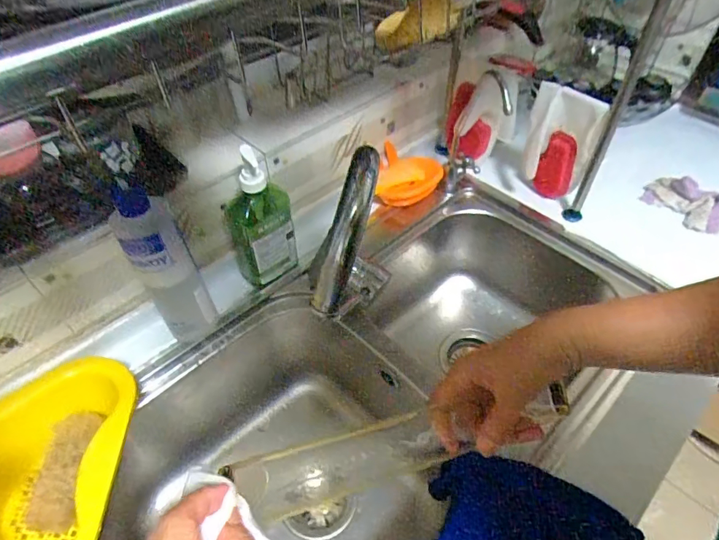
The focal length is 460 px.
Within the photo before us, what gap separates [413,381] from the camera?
0.576 metres

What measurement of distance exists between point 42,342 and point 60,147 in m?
0.224

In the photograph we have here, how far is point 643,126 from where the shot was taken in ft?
3.100

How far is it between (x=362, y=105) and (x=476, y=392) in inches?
19.05

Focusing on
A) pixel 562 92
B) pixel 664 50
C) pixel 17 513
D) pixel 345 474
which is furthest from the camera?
pixel 664 50

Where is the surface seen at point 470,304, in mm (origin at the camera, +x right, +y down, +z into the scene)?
(211, 66, 867)

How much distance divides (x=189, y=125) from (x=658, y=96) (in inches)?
35.02

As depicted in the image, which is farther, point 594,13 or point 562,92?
point 594,13

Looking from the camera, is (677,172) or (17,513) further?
(677,172)

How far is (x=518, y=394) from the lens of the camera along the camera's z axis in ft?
1.273

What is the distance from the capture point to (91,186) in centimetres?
50.2

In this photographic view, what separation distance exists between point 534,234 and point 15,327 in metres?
0.722

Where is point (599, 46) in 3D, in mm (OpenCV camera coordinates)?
(470, -439, 899)

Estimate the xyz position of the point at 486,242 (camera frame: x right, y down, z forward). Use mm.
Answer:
(239, -52, 861)

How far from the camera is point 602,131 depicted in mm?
628

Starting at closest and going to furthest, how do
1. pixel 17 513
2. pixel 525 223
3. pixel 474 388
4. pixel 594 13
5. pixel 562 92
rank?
pixel 474 388 → pixel 17 513 → pixel 562 92 → pixel 525 223 → pixel 594 13

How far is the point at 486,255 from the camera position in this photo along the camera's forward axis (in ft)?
2.851

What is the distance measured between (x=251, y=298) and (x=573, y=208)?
1.724 ft

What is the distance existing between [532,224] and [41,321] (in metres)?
0.703

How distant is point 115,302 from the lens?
570 millimetres

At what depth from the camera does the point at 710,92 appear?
2.828ft

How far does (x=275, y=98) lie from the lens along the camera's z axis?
70.5cm

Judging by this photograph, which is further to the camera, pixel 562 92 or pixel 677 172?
pixel 677 172
